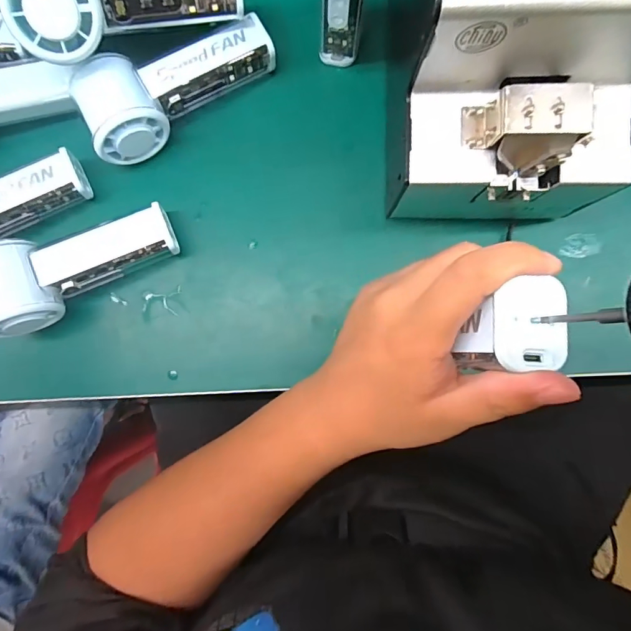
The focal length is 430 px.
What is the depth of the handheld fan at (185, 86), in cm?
32.5
